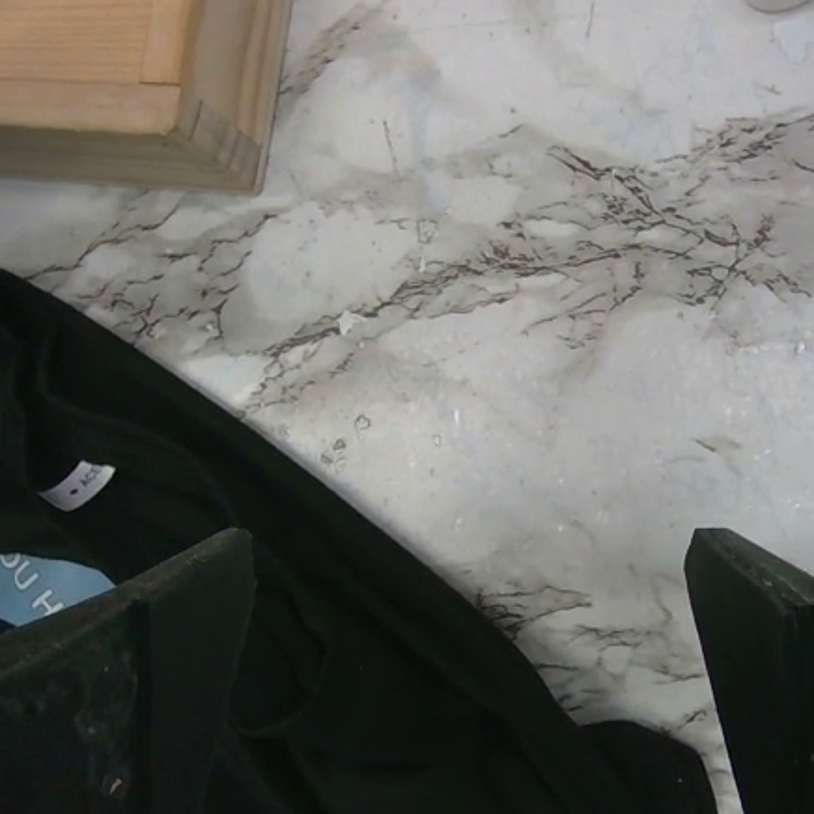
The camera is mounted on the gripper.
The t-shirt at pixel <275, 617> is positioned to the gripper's left.
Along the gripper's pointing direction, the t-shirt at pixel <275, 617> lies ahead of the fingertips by 0.029 m.
